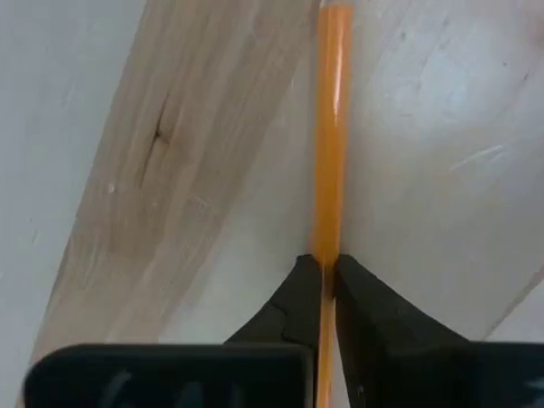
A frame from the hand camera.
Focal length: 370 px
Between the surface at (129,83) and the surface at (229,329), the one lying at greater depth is the surface at (229,329).
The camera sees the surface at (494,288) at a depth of 11 centimeters.
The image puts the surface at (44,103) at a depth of 10 centimeters.
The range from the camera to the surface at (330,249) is 10 centimeters.
